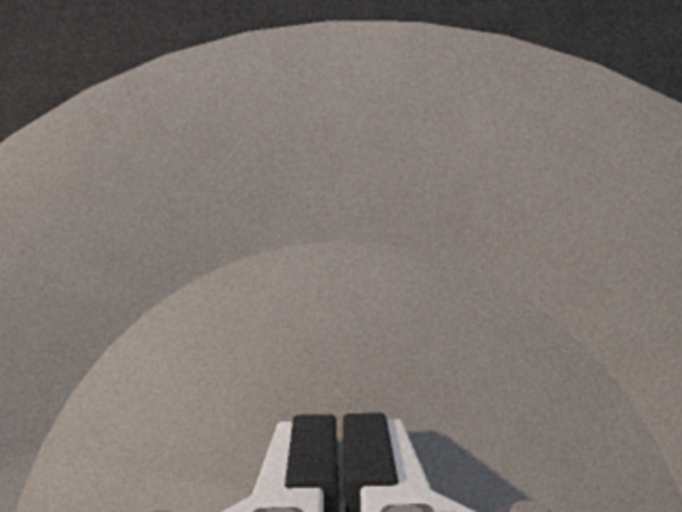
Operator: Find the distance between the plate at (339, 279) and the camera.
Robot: 13.4 cm
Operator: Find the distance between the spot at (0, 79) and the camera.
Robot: 16.1 cm
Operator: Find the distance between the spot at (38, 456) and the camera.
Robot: 12.8 cm
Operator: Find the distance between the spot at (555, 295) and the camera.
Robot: 12.8 cm
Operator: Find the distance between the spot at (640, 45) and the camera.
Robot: 14.9 cm
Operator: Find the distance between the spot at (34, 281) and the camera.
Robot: 13.2 cm
